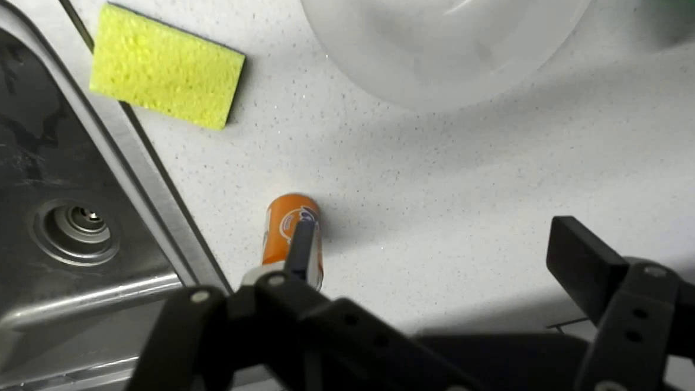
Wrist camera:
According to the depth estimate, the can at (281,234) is 392 millimeters from the camera.
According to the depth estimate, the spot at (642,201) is 499 millimeters from the camera.
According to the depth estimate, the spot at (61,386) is 590 millimeters from the camera.
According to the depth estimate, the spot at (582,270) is 132 millimeters from the camera.
